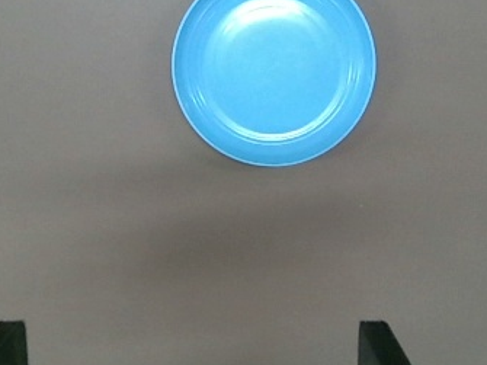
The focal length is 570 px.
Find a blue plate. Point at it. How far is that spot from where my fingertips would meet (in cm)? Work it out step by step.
Where the fingertips would meet: at (194, 332), depth ≈ 16.4 cm
Blue plate: at (275, 58), depth ≈ 56.3 cm
Forward = object depth − fingertip depth = 56.3 − 16.4 = 39.9 cm
Right of the fingertips ≈ 5.6 cm
Down from the fingertips ≈ -12.3 cm
Straight-line distance = √(forward² + right² + down²) = √(39.9² + 5.6² + (-12.3)²) = 42.1 cm
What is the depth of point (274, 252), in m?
0.602
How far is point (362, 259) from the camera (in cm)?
60.3
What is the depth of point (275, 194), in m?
0.592
